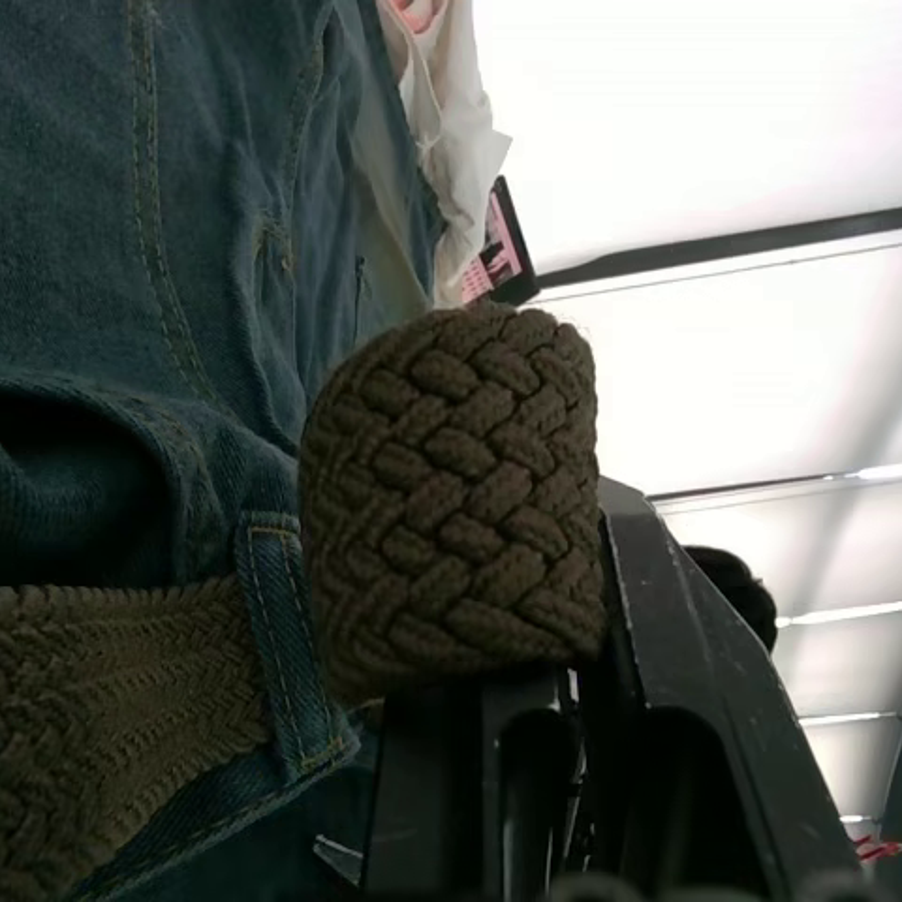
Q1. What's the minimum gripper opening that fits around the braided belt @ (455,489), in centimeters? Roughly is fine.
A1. approximately 3 centimeters

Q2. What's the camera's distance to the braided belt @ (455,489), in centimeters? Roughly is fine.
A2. approximately 7 centimeters

